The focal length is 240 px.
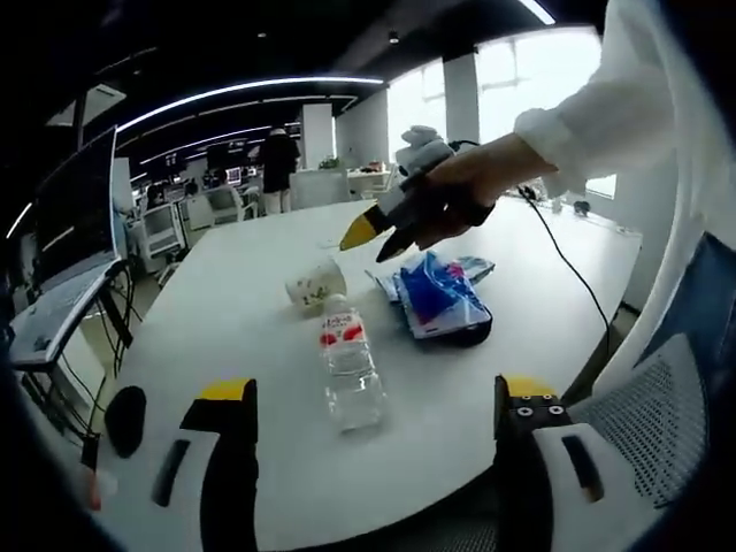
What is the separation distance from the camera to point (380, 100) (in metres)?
4.15

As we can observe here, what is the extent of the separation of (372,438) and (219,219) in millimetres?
3078

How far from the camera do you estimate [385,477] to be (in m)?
0.14

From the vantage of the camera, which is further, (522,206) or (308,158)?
(308,158)

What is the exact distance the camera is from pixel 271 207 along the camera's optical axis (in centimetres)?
262.3

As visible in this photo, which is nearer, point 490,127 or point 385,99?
point 490,127

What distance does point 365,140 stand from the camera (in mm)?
5060

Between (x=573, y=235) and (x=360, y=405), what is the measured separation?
3.153 feet

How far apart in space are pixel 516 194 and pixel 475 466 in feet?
6.13

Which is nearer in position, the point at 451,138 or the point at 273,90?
the point at 451,138

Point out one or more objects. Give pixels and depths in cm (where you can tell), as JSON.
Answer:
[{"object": "table", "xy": [230, 288], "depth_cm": 43.8}, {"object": "water bottle", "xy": [349, 374]}, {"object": "paper cup", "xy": [314, 284], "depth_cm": 34.5}]

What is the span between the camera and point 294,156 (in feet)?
8.11

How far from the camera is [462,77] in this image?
2.27 meters

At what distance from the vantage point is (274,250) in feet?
2.06

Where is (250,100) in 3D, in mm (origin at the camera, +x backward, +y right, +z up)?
(-3704, -2718, 3722)

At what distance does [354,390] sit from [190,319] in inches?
13.75

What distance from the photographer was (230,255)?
0.61 metres

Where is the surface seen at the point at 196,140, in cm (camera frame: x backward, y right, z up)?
(-399.4, -437.2, 321.7)
